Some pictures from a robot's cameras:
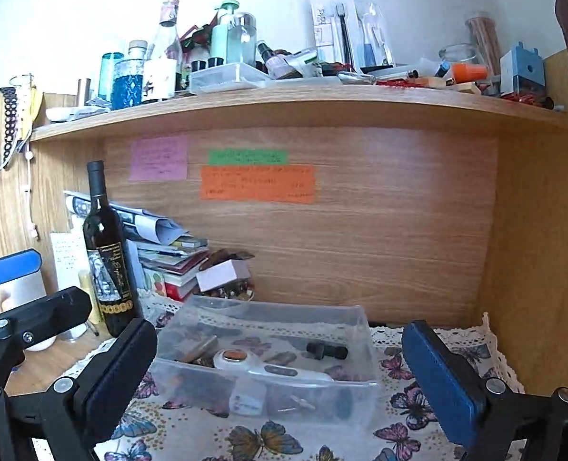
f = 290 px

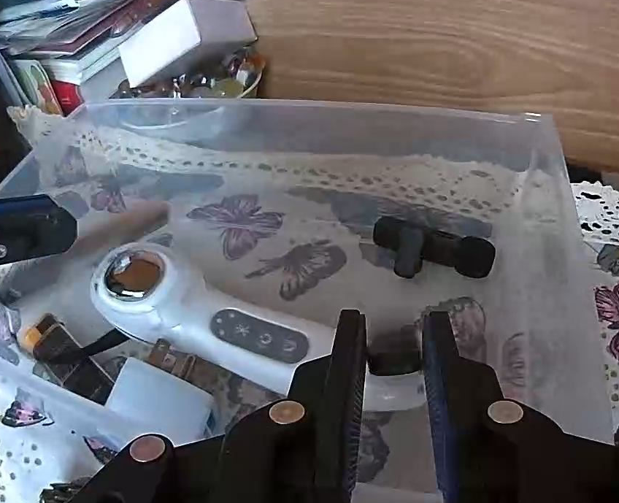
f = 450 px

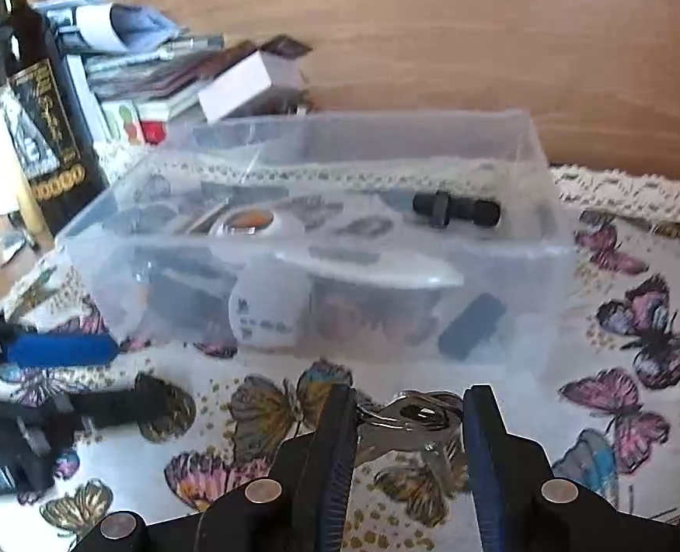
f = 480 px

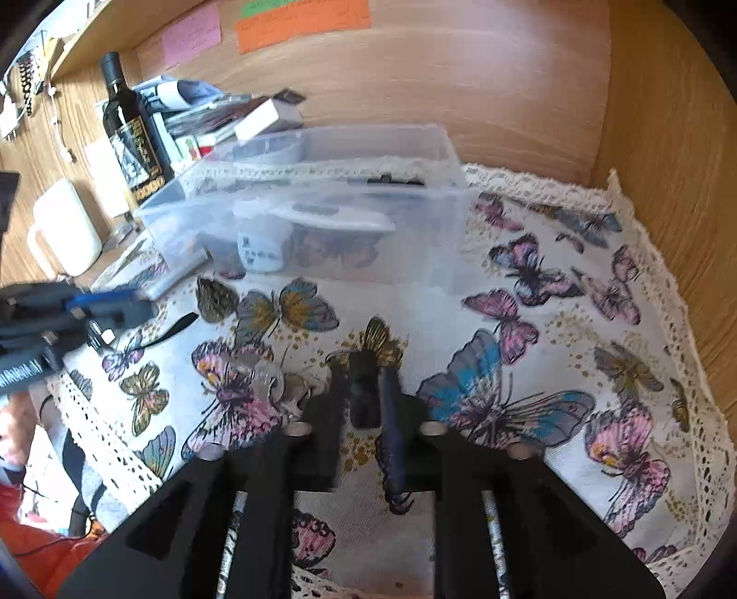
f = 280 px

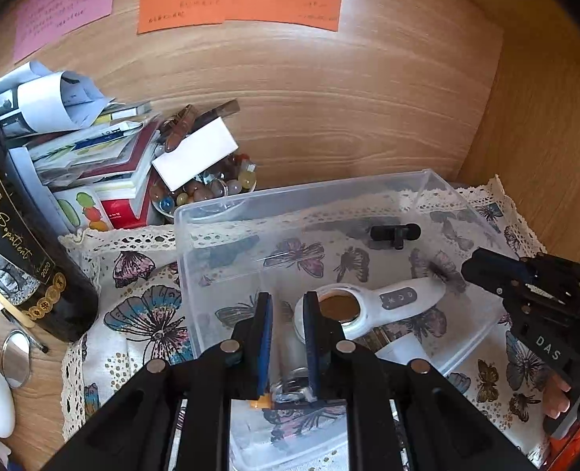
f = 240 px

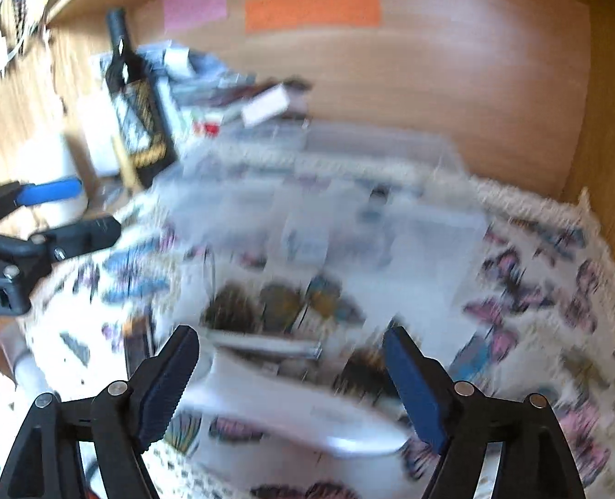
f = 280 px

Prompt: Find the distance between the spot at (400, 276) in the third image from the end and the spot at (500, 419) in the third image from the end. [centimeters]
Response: 11.1 centimeters

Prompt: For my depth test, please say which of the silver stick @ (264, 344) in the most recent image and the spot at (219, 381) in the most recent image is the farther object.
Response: The silver stick @ (264, 344) in the most recent image

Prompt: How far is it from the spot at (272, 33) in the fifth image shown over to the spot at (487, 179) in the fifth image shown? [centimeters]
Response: 41.5 centimeters

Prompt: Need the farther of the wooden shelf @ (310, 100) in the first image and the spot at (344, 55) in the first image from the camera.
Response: The spot at (344, 55) in the first image

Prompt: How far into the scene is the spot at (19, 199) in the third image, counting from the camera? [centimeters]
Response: 41.5 centimeters

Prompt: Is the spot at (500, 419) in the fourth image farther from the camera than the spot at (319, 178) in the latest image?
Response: Nope

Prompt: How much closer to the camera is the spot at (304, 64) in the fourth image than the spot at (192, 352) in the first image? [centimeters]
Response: 10.7 centimeters

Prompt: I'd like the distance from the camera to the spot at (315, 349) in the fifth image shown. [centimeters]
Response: 7.8 centimeters

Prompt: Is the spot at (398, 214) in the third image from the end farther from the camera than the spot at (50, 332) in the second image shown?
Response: Nope

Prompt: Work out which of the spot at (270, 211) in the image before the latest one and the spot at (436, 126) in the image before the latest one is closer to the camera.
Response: The spot at (270, 211) in the image before the latest one

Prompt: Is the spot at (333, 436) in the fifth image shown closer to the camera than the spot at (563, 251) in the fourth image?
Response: Yep

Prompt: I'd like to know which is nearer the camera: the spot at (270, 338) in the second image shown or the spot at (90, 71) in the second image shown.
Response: The spot at (270, 338) in the second image shown

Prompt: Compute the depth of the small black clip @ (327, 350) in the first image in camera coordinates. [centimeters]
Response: 39.1 centimeters

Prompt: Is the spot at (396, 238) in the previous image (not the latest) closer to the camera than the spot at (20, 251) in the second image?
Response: Nope

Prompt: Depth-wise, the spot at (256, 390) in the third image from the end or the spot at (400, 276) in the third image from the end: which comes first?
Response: The spot at (256, 390) in the third image from the end

